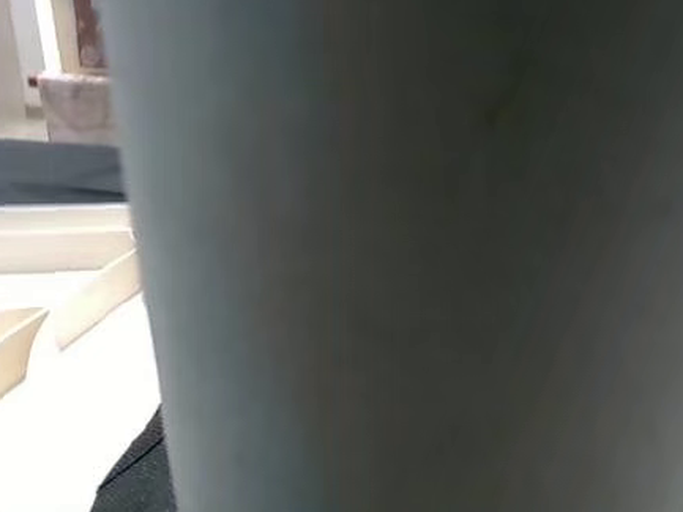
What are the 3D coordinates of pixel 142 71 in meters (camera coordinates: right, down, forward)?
(-0.014, -0.013, 0.046)

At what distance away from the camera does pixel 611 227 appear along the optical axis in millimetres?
41

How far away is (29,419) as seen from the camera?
311 millimetres

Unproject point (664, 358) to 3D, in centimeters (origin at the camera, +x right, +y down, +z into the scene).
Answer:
(2.3, 0.7, 4.6)

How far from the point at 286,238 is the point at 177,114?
0.012m

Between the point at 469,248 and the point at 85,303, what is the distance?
0.383 m

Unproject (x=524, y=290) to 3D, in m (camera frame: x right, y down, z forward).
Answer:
(0.012, 0.002, 0.043)

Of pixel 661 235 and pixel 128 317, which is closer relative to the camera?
pixel 661 235

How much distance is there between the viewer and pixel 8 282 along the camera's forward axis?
0.437 metres

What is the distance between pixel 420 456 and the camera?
4.8cm

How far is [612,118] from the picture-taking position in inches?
1.53

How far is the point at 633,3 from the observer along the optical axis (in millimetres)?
37

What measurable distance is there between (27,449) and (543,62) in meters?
0.320

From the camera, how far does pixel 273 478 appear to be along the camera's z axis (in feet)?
0.172

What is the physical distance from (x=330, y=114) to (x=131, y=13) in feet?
0.055

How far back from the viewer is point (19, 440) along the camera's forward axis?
299 millimetres

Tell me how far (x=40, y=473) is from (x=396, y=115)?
0.302 metres

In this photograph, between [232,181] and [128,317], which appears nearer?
[232,181]

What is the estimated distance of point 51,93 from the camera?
117.7 centimetres

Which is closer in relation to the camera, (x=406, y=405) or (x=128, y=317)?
(x=406, y=405)
